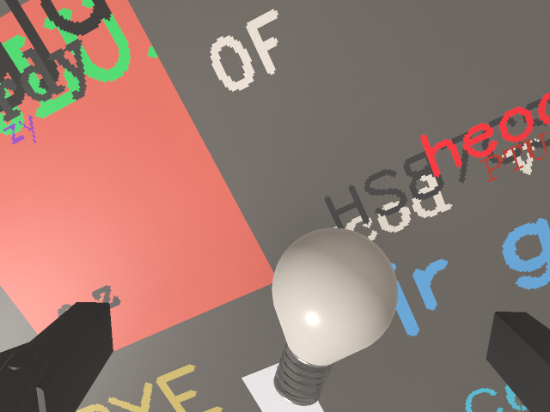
Query: How far from the tips of my gripper is the bulb in inches? Answer in a sentence.
Result: Distance is 0.8 inches.
Query: lateral/vertical alignment correction for the surface at (459, 140)
Report lengths in inches. Reply in plain English.
Result: 1.7 inches right and 1.9 inches up to line up with the surface at (459, 140).
Query: Need depth of the surface at (120, 116) from the camera. Report lengths in inches. Answer in a sentence.
Result: It's 4.3 inches away.
Query: Determine whether the gripper is lined up with the surface at (535, 209) to a tolerance of 2 inches. Return a boolean.
Result: false
Query: How much farther forward along the approach axis is the surface at (535, 209) than the fingertips in inches? Tell me briefly.
Result: About 0.7 inches along the axis.
Query: Follow the gripper's pointing line: does it get within 1 inch of the surface at (120, 116)? Return a boolean.
Result: false
Query: How much reach is still needed along the approach axis to get level with the surface at (459, 140) in inches? Tell me briefly.
Result: Approx. 0.6 inches.
